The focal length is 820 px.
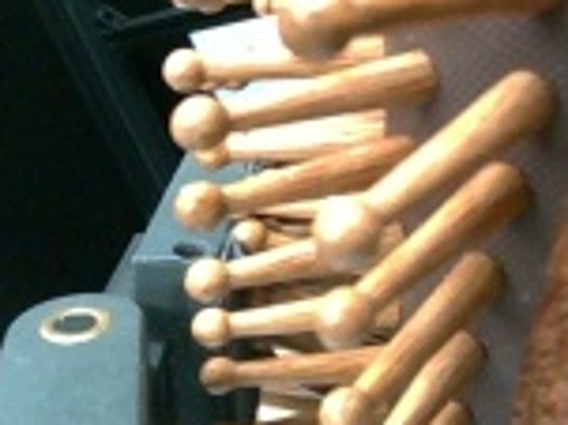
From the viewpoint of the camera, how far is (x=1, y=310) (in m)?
1.481

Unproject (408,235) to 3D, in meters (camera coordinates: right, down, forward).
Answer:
(0.011, 0.002, 0.070)

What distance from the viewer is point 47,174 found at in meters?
1.506

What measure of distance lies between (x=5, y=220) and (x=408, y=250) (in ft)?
4.865

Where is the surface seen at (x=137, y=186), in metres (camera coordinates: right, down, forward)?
(-0.273, -0.053, 1.576)

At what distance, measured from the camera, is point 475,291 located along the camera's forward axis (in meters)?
0.074

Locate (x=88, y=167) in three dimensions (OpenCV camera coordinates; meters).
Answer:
(-0.358, -0.087, 1.549)

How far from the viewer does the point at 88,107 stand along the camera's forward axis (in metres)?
1.528

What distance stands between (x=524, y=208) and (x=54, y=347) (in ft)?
0.140

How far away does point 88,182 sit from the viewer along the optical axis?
1.553 m

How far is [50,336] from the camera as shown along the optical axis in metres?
0.077

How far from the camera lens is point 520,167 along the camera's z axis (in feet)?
0.224

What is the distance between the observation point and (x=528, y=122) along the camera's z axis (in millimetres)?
64

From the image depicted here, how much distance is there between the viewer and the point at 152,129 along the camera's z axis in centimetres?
150.5
